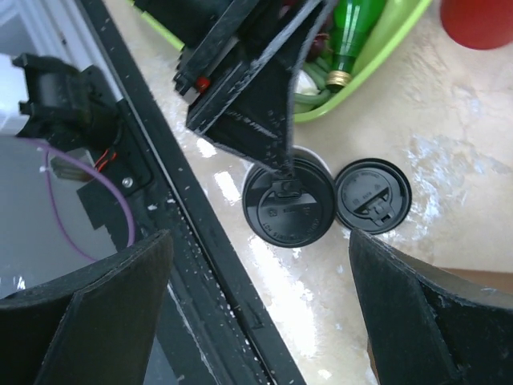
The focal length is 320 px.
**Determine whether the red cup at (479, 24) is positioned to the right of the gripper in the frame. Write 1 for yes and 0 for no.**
1

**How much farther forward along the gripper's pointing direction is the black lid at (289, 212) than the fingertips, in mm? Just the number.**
96

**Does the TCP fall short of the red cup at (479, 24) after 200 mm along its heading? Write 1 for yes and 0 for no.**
1

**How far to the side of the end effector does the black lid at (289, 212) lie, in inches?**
right by 1.0

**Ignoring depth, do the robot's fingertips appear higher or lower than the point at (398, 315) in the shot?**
higher

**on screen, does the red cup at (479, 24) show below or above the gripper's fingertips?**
above

